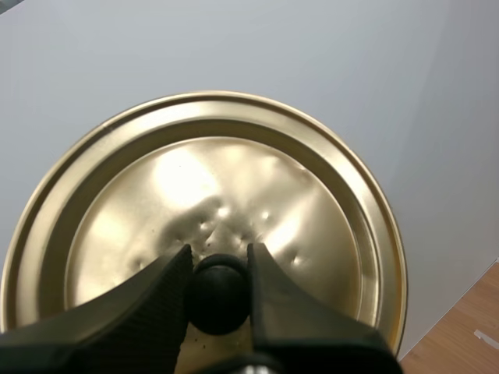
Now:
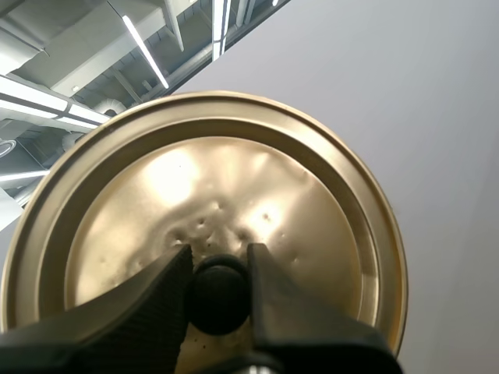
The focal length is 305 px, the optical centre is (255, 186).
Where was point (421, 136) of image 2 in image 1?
[348, 92]
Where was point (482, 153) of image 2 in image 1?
[404, 116]
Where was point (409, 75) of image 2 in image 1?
[340, 20]
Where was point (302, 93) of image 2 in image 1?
[216, 25]
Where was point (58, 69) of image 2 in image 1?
out of view
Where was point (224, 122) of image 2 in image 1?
moved
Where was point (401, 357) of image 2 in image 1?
hidden
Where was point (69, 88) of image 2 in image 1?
out of view
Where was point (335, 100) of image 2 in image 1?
[256, 39]
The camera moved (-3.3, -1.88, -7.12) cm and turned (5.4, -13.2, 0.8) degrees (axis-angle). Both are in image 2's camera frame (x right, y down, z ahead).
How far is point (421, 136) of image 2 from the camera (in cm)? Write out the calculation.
Same point in image 1: (348, 92)
Lens distortion: small
With the camera's turn undone = (348, 92) rotated by (-5.4, 13.2, -0.8) degrees = (427, 113)
Shift in y = 113 - 136 = -23 px
Pixels from centre = 113 - 186 = -73 px
Depth = (focal length * move down - pixels from centre * move ahead) / shift = (305 * (-1.88) - (-73) * (-7.12)) / (-23) = (-573.4 - 519.76) / (-23) = -1093.16 / (-23) = 47.5 cm
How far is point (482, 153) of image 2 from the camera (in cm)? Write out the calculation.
Same point in image 1: (404, 116)
Lens distortion: small
With the camera's turn undone = (404, 116) rotated by (-5.4, 13.2, -0.8) degrees = (499, 134)
Shift in y = 134 - 153 = -19 px
Pixels from centre = 134 - 186 = -52 px
Depth = (focal length * move down - pixels from centre * move ahead) / shift = (305 * (-1.88) - (-52) * (-7.12)) / (-19) = (-573.4 - 370.24) / (-19) = -943.64 / (-19) = 49.7 cm
